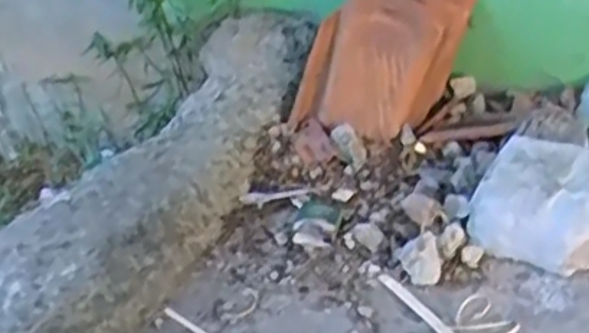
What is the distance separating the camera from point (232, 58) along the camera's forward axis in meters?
1.747

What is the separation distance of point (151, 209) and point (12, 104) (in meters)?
1.236

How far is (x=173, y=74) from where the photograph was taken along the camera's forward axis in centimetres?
198.5

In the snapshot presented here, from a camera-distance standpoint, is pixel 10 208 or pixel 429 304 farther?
pixel 10 208

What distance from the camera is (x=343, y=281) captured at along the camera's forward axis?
1287mm

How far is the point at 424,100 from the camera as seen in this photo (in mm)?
1531

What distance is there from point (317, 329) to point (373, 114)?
0.485 m

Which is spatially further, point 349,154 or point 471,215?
point 349,154

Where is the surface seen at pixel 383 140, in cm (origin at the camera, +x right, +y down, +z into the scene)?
(16.2, -4.7, 153.0)

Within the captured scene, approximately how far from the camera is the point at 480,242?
1286 millimetres

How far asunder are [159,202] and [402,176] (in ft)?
1.374

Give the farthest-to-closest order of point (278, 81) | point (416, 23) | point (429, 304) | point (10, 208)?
point (10, 208) > point (278, 81) > point (416, 23) > point (429, 304)

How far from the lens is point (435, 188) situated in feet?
4.682

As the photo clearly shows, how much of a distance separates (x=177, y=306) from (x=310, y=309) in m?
0.202

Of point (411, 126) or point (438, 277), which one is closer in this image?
point (438, 277)

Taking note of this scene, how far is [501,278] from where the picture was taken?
1.250m

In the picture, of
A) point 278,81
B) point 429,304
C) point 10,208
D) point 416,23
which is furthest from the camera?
point 10,208

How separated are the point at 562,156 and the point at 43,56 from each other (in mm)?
1497

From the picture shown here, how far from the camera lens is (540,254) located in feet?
4.034

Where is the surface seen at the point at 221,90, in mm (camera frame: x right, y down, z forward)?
(-144, -150, 1676)

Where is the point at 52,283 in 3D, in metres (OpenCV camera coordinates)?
(-0.347, 0.168, 1.239)

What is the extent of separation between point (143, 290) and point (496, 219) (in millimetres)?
539

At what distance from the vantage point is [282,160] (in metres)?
1.546
